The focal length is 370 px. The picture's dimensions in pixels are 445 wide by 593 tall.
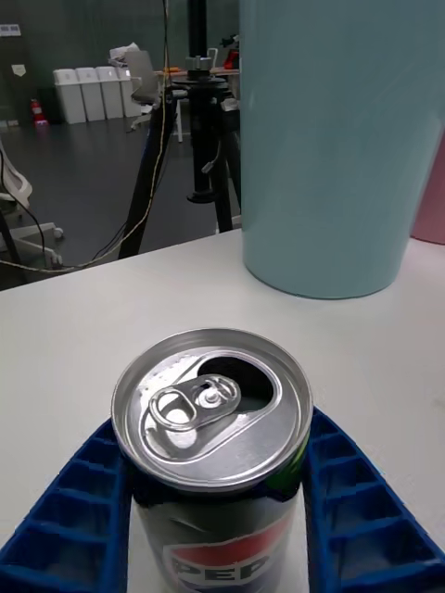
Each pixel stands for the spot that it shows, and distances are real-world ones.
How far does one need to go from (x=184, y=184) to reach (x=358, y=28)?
10.087 feet

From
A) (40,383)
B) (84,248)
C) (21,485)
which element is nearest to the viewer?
(21,485)

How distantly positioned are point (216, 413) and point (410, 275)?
289mm

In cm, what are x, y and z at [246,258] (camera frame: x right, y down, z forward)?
(2.3, -3.7, 33.7)

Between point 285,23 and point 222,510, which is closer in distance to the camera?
point 222,510

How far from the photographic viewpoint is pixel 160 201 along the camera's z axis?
2.83 m

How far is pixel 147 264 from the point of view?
35.6cm

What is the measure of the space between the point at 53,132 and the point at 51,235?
154.20 inches

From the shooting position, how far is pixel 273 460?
0.10m

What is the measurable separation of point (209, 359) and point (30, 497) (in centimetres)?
12.6

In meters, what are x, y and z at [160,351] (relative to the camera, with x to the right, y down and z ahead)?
(-0.021, 0.019, 0.128)

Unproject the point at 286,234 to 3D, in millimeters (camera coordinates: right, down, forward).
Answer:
(50, -49, 280)

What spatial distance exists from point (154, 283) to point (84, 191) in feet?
10.09

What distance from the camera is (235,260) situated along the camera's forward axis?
1.174 feet

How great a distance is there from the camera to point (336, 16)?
0.628 feet

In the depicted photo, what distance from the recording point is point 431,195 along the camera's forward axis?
357 millimetres

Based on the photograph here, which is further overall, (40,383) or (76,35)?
(76,35)

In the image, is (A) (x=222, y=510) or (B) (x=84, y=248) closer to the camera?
(A) (x=222, y=510)

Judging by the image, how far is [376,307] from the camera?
0.29 meters

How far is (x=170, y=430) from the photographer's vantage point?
10.3 centimetres

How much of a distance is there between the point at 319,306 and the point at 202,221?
225.7 cm

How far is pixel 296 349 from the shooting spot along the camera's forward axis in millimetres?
254

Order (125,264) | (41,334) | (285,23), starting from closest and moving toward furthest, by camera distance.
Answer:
(285,23), (41,334), (125,264)
